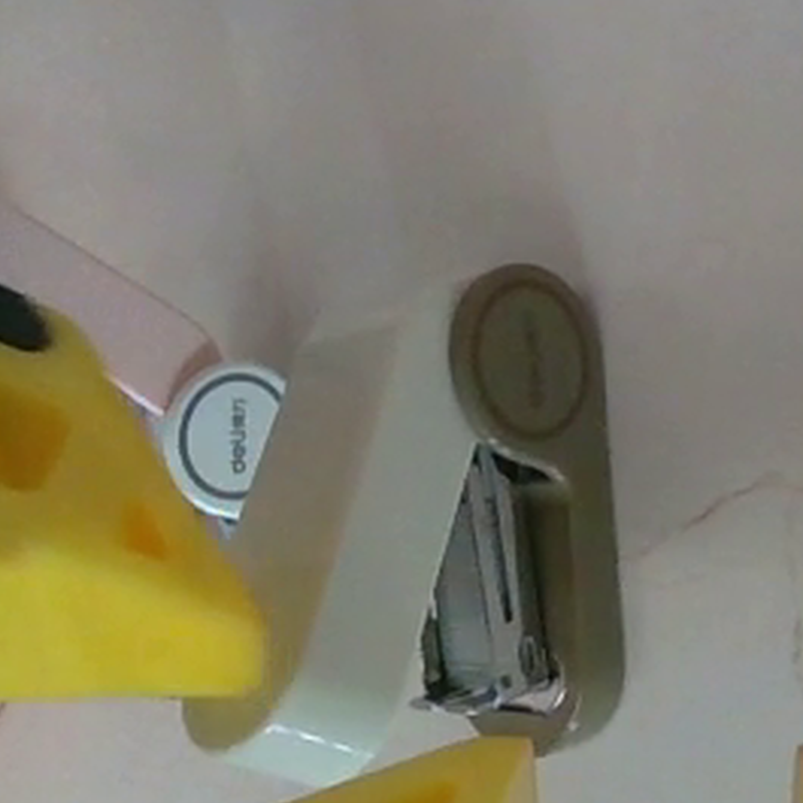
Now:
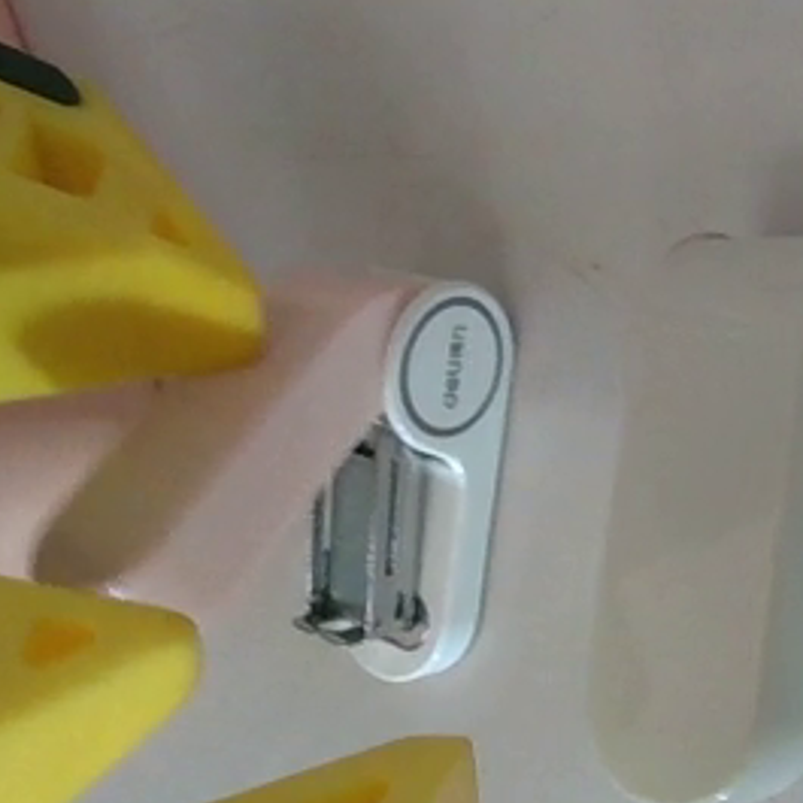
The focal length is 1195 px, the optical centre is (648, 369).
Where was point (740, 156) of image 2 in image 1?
[450, 221]
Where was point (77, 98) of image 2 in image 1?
moved
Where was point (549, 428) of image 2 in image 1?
hidden
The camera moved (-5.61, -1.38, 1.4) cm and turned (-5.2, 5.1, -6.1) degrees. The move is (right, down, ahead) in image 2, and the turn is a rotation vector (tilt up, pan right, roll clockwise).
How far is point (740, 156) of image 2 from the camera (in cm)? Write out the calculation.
Same point in image 1: (450, 221)
Lens distortion: small
Without the rotation = (450, 221) rotated by (5.2, -5.1, 6.1) degrees = (358, 79)
Shift in x = 358 - 740 = -382 px
Pixels from centre = 358 - 648 = -290 px
Depth = (focal length * move right - pixels from centre * move ahead) / shift = (1195 * (-5.61) - (-290) * 1.4) / (-382) = (-6703.95 - (-406)) / (-382) = -6297.95 / (-382) = 16.5 cm
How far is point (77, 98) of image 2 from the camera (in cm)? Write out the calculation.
Same point in image 1: it moved, so can't triangulate
Estimated depth: about 15.4 cm
